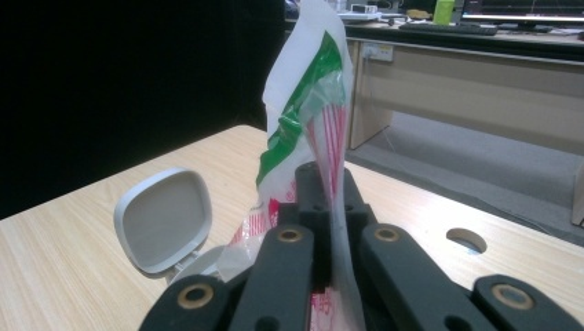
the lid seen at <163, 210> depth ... 227 millimetres
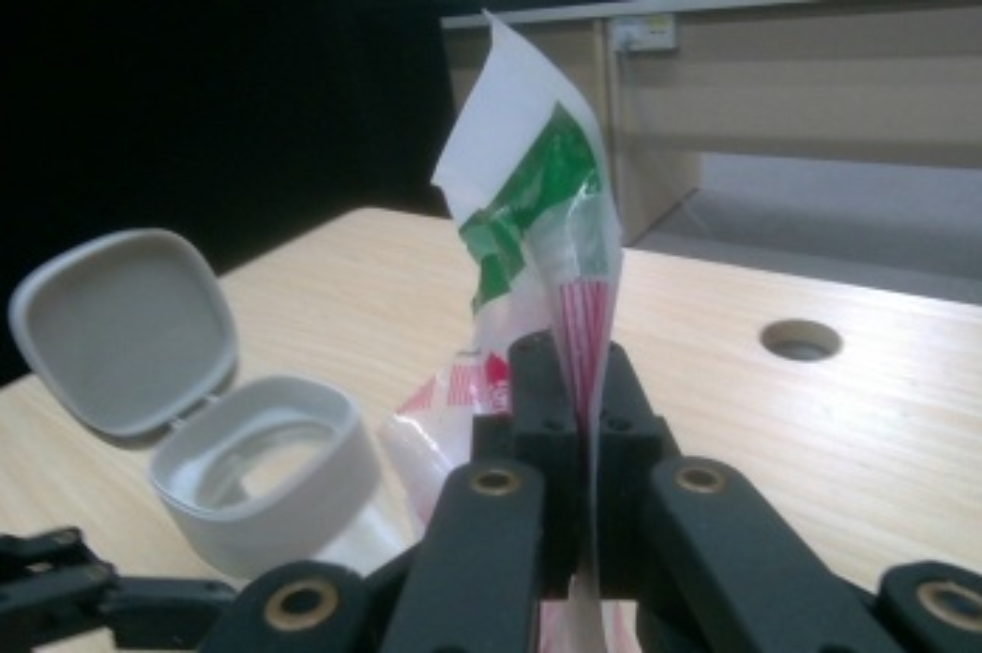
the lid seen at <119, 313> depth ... 241 millimetres
